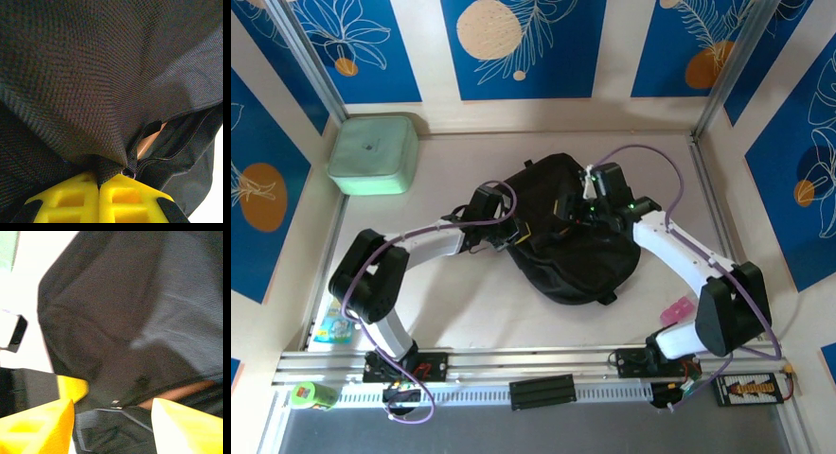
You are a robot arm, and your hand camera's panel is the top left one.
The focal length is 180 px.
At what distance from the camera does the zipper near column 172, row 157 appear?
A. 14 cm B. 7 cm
A.
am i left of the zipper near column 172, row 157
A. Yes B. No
A.
